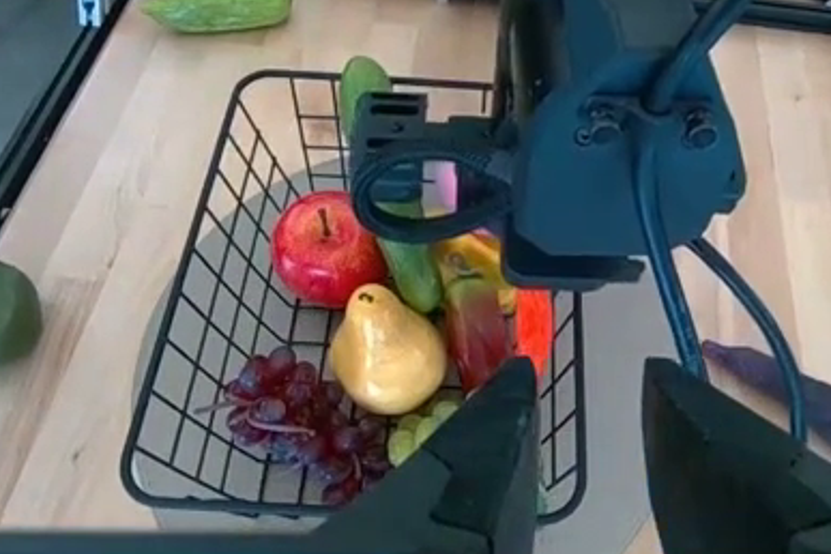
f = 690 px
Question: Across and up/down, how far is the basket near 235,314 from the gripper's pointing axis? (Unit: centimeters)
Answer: The alignment correction needed for the basket near 235,314 in the gripper's frame is 21.3 cm to the left and 14.6 cm down.

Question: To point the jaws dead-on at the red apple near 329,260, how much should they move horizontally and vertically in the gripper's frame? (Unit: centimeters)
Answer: The sideways and vertical offset from the gripper's axis to the red apple near 329,260 is 13.0 cm to the left and 9.3 cm down.

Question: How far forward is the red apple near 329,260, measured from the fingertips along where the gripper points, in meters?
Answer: The along-axis distance from the fingertips to the red apple near 329,260 works out to 0.335 m.

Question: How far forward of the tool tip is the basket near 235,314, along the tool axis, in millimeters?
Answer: The approach depth from the fingertips to the basket near 235,314 is about 368 mm.

